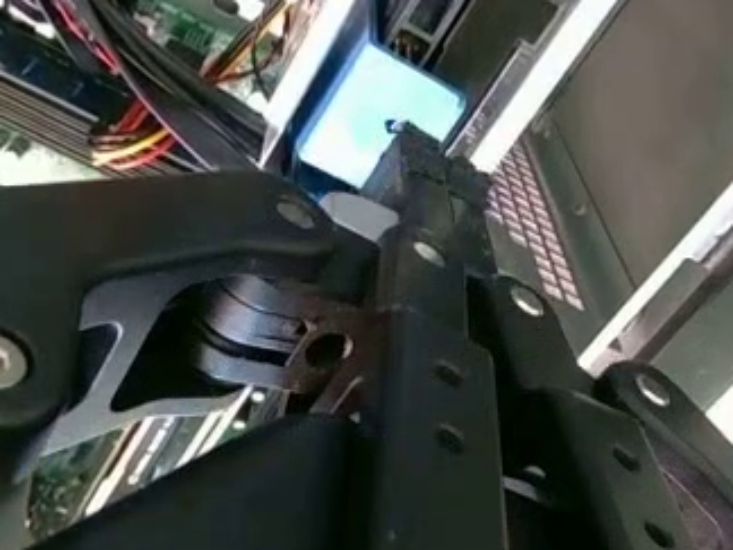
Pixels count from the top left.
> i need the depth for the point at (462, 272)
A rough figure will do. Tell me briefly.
The camera is 12 centimetres from the point at (462, 272).
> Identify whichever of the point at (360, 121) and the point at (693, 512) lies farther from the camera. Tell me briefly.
The more distant is the point at (360, 121).
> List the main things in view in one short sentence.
A black gripper, a light blue square-faced object, colored wires, circuit boards, a keyboard and a dark screen are in view.
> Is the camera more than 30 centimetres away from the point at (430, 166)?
No
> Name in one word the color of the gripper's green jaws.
Black
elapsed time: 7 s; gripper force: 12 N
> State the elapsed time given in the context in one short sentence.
The elapsed time is 7 s.
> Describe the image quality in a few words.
Slightly blurry, with some bright areas.
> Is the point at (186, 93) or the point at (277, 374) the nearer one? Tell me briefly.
Closer: the point at (277, 374)
